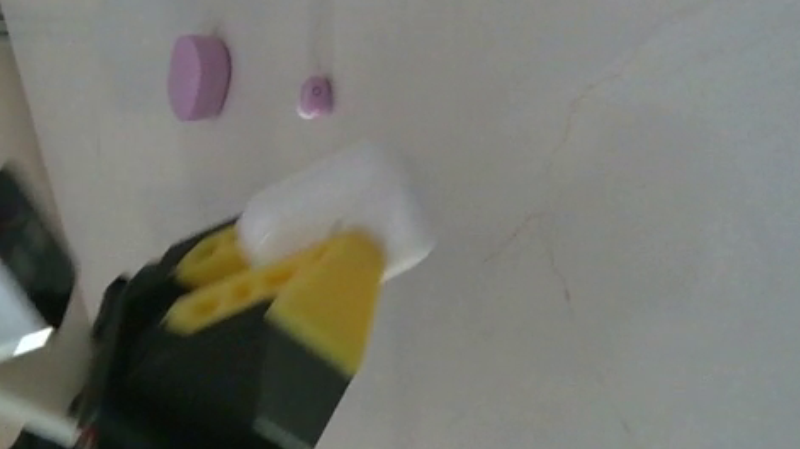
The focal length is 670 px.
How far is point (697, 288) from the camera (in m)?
0.23
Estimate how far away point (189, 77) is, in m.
0.43
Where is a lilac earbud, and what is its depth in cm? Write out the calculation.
Location: (201, 68)
Endpoints: (199, 36), (199, 118)
Size in pixels = 118 - 36 = 82 px
Real size: about 5.2 cm
Distance = focal length * real size / size in pixels = 670 * 5.2 / 82 = 42.5 cm
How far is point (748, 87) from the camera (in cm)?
20.7
